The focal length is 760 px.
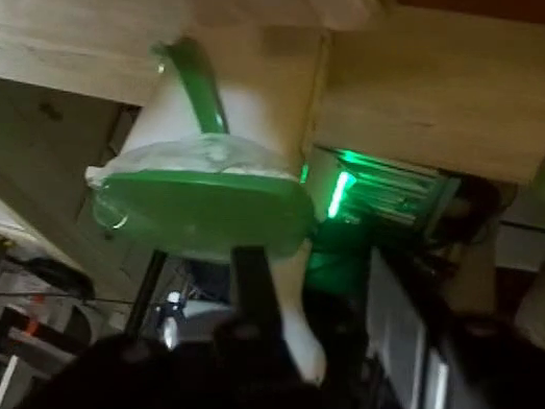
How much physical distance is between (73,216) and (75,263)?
180 mm

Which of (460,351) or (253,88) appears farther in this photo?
(253,88)

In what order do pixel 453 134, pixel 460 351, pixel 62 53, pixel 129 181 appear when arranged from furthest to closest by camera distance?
1. pixel 62 53
2. pixel 453 134
3. pixel 129 181
4. pixel 460 351

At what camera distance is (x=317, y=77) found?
2.417 ft

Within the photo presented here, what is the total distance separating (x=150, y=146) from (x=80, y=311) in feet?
6.77

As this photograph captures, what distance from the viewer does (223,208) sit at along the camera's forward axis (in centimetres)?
71.0

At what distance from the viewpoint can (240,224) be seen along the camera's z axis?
29.30 inches

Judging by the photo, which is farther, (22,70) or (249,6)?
(22,70)

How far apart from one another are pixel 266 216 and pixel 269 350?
596 mm

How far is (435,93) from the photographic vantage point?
784mm

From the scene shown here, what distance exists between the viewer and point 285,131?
0.70 metres

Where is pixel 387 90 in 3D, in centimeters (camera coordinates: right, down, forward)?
(11.5, -11.7, 80.0)

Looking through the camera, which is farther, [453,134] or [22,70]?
[22,70]

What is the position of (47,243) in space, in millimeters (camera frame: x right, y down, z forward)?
(-684, 119, 2261)

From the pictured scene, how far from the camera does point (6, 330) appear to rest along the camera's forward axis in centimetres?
124.6

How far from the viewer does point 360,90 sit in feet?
2.67

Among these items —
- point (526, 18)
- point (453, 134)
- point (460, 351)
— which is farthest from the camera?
point (453, 134)

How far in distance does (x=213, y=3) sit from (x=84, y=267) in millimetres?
2034

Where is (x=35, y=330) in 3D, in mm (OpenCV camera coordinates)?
(-423, 225, 1329)

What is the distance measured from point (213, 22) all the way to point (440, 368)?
41.9cm

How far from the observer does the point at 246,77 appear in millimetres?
696

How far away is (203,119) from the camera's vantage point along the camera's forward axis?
0.67 metres

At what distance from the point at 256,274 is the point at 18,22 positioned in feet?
2.96
